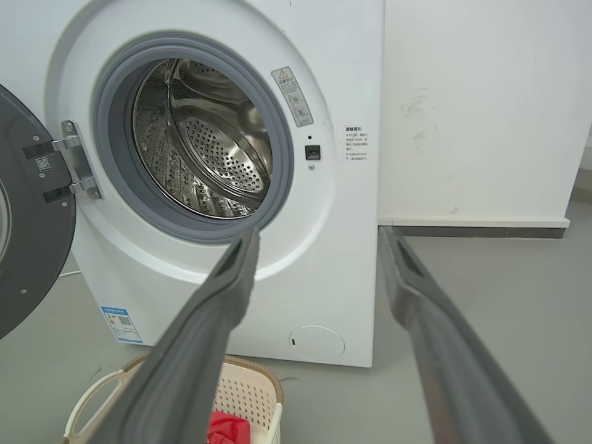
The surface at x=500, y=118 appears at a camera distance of 87.6 centimetres.
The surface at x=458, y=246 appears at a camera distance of 102.2 centimetres.
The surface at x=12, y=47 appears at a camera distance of 45.3 centimetres.
